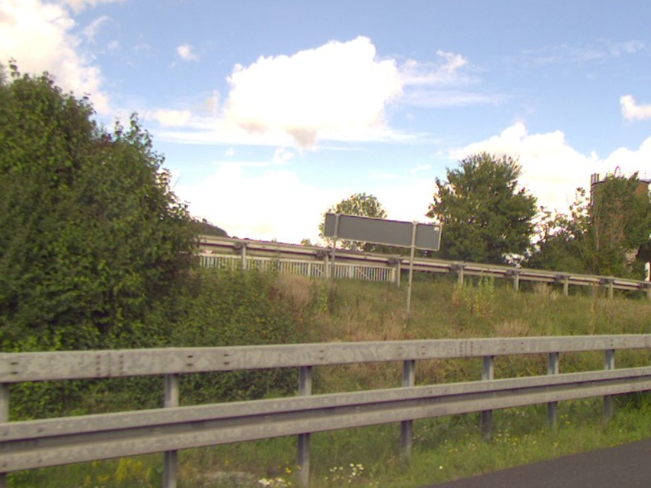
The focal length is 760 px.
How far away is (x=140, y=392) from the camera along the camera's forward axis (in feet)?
29.7

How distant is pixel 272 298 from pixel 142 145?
10.8 feet

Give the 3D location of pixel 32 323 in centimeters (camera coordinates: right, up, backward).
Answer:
(-333, -88, -863)

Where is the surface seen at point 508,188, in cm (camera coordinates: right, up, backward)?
(1007, 292, -4219)

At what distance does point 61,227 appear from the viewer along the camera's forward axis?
8.94m

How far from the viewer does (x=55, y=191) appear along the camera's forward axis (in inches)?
371

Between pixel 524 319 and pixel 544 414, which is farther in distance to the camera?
pixel 524 319

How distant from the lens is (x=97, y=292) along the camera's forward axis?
8.82 metres

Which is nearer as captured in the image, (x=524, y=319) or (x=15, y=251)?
(x=15, y=251)

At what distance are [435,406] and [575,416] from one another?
13.0ft

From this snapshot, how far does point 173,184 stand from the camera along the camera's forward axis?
1100 cm

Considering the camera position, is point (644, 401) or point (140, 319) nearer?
point (140, 319)

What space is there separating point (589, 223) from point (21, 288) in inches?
1824

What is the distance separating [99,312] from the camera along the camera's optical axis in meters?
9.37

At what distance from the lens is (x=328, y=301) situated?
46.3 ft

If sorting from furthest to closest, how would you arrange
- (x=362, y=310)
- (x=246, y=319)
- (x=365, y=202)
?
1. (x=365, y=202)
2. (x=362, y=310)
3. (x=246, y=319)

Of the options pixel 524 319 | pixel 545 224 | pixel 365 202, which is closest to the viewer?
pixel 524 319

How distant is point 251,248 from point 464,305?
468cm

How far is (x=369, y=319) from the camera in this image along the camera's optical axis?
13.5m

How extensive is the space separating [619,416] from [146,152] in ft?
23.6

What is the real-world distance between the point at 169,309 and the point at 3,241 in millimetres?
2406

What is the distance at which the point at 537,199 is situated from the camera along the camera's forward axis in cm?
4281

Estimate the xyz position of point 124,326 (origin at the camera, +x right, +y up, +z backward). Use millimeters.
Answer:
(-2458, -984, -9270)
